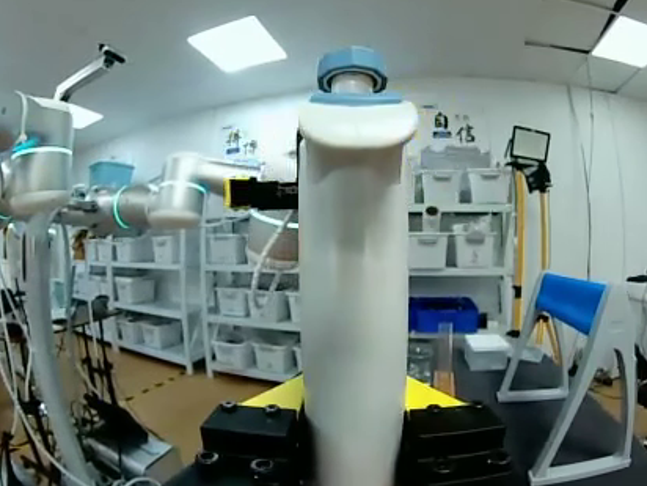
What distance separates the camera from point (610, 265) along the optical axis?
2069 millimetres

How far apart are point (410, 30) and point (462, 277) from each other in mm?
1967

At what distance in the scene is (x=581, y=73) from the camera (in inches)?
76.90

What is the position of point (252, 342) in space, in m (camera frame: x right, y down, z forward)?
(-0.581, 0.781, 2.527)

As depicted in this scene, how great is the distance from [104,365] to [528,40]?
348.2 centimetres

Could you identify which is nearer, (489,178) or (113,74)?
(489,178)

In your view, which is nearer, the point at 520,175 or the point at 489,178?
the point at 520,175

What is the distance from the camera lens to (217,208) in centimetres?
260.0

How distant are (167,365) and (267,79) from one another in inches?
111.20

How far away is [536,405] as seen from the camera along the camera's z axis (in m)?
0.50

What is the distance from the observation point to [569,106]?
2.21 meters

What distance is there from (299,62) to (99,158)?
11.100 ft

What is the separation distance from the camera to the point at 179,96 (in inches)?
118.09

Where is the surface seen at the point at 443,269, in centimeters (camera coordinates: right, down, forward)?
(76.2, 16.7, 201.1)

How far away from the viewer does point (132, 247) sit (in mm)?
2943

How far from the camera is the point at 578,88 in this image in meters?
2.17

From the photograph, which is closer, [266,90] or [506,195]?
[506,195]
